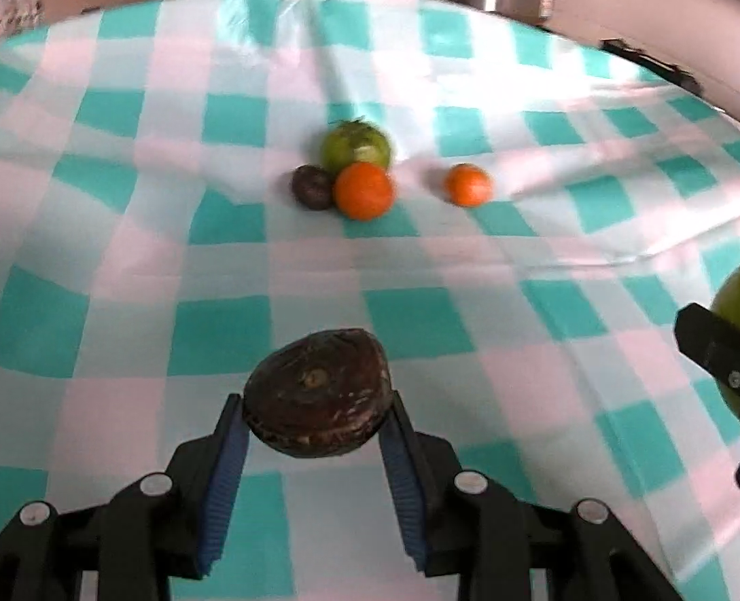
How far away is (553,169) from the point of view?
38.4 cm

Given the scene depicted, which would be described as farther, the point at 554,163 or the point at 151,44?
the point at 554,163

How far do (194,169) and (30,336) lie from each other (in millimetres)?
191

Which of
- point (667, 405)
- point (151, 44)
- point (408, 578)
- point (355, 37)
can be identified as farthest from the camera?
point (355, 37)

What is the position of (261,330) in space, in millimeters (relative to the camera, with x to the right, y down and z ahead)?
(-60, 17, 228)

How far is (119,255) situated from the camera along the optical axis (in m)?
0.231

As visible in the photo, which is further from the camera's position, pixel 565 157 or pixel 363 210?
pixel 565 157

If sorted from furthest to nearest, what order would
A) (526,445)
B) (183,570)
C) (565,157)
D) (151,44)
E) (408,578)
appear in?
(565,157) → (151,44) → (526,445) → (408,578) → (183,570)

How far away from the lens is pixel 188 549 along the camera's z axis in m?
0.058

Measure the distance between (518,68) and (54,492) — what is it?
53.9 centimetres

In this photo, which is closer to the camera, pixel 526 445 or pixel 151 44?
pixel 526 445

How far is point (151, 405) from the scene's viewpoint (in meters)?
0.181

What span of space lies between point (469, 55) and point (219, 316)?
36.8 centimetres

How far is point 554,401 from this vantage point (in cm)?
21.6

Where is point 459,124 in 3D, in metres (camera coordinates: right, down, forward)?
(0.096, -0.179, 0.399)

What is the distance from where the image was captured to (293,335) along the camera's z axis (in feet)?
0.750

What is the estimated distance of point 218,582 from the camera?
128 mm

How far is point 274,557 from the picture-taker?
14.1 cm

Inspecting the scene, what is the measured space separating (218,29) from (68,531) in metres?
0.396

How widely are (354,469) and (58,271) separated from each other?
197mm

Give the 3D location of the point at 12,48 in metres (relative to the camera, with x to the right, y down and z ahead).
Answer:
(-0.327, -0.247, 0.231)

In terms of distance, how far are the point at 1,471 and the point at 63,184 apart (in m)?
0.164

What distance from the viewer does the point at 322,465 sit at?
17.5 cm
